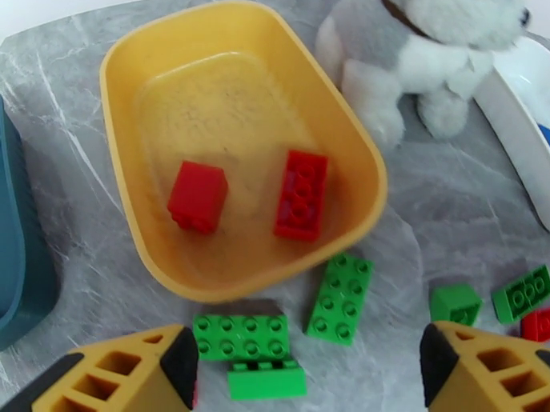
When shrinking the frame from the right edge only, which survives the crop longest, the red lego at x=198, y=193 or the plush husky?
the red lego
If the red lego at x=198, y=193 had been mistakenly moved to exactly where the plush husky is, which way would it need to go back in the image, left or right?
left
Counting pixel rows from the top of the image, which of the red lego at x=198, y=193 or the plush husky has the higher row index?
the red lego
